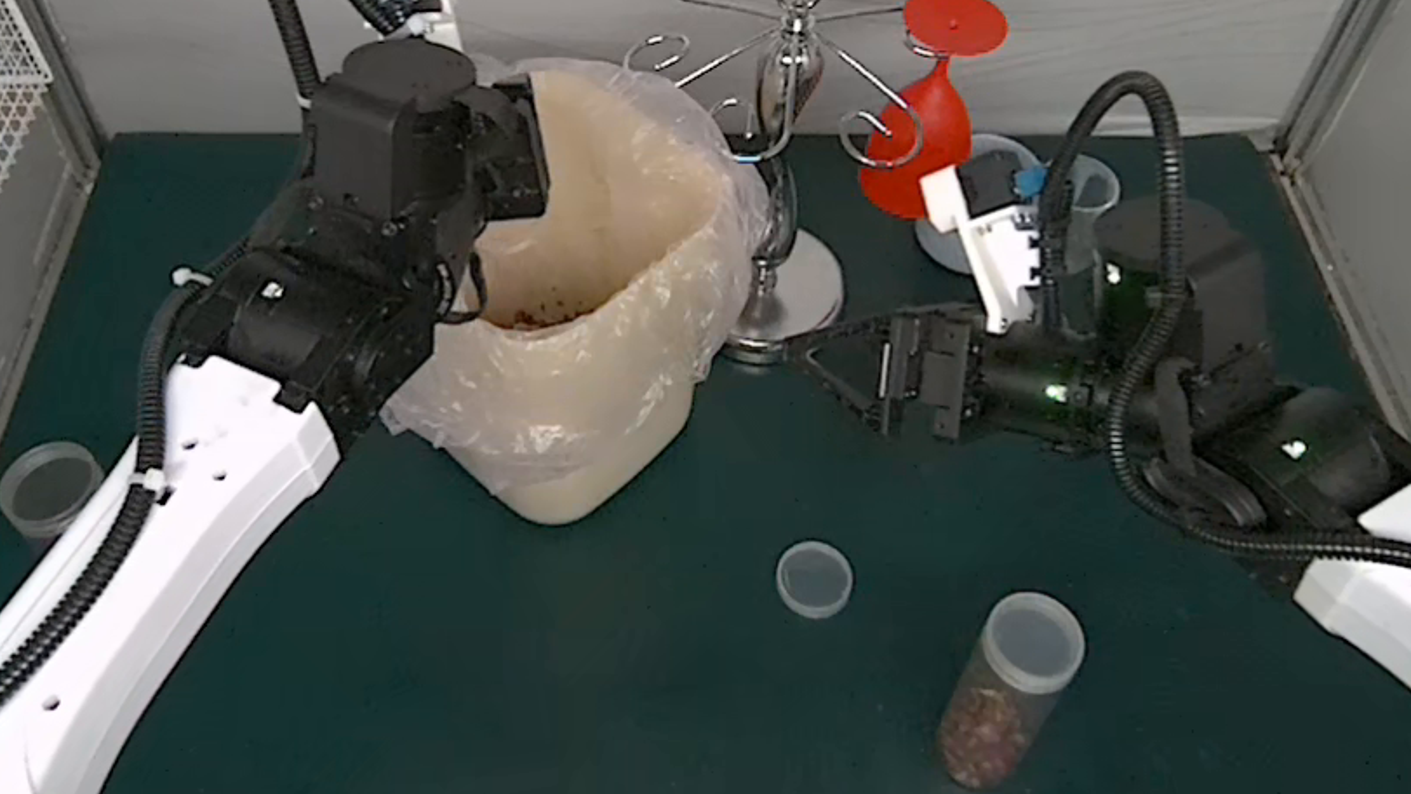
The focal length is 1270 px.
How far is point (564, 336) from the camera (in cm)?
76.6
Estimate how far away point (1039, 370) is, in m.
0.625
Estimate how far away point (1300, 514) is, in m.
0.513
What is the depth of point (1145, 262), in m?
0.549
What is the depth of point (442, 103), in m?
0.533
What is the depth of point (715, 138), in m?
0.846
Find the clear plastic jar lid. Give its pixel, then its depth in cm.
(813, 580), 94.7 cm
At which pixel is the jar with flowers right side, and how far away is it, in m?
(1032, 643), 0.741 m
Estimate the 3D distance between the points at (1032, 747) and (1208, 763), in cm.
14.0
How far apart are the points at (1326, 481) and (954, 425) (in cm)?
16.3
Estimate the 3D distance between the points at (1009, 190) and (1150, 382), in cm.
12.7
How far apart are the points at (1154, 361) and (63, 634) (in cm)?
44.7
